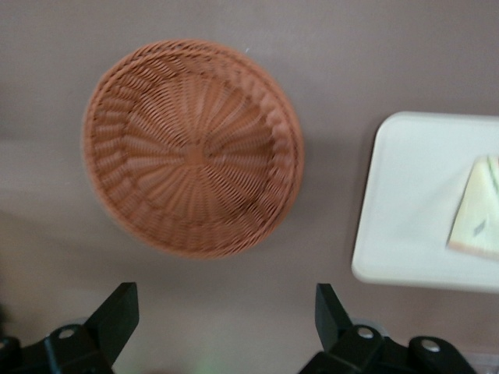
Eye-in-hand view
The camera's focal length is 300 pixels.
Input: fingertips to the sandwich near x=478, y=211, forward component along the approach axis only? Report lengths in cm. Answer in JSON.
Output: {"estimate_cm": 27.8}
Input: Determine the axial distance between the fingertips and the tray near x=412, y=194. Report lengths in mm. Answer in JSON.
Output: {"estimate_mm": 287}
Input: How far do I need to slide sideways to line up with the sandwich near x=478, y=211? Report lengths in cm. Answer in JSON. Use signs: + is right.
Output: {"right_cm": 34.9}
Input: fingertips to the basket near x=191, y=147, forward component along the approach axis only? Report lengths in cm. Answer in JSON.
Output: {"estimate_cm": 28.9}
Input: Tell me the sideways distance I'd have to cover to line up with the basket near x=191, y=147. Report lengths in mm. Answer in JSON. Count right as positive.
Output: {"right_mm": -73}
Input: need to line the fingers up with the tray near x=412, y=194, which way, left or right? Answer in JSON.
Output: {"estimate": "right"}
